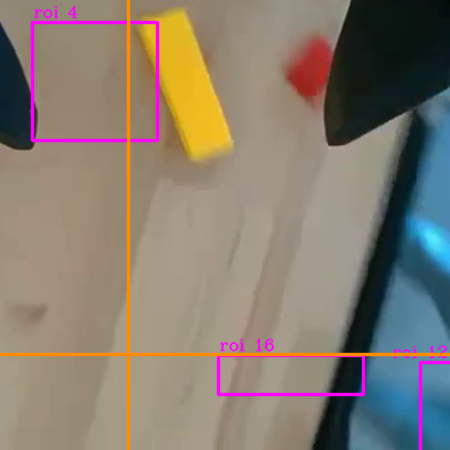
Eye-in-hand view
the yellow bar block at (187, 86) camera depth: 272 mm
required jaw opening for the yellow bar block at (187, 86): 33 mm
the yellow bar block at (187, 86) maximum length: 91 mm
